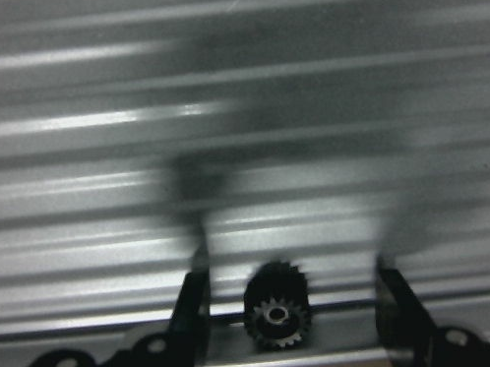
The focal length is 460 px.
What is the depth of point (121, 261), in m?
0.155
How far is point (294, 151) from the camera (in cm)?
14.7
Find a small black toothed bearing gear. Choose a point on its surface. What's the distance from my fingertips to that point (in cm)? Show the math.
Where the fingertips would meet: pixel (291, 295), depth ≈ 16.0 cm
Small black toothed bearing gear: pixel (276, 293), depth ≈ 15.0 cm
Ahead = object depth − fingertip depth = 15.0 − 16.0 = -1.0 cm
Right of the fingertips ≈ -0.6 cm
Down from the fingertips ≈ -0.4 cm
Distance = √(ahead² + right² + down²) = √((-1.0)² + (-0.6)² + (-0.4)²) = 1.2 cm
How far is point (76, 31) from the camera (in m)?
0.137
